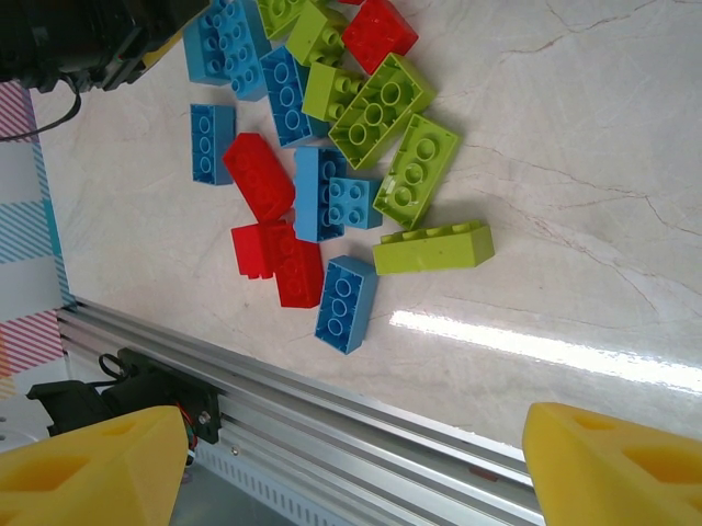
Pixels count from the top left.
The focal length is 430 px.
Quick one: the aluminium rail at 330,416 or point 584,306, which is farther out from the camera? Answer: The aluminium rail at 330,416.
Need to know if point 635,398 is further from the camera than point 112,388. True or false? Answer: False.
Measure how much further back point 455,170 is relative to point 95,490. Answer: 19.4 cm.
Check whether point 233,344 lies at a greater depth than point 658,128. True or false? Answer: True.
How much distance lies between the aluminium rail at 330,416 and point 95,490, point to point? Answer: 32.8 cm.
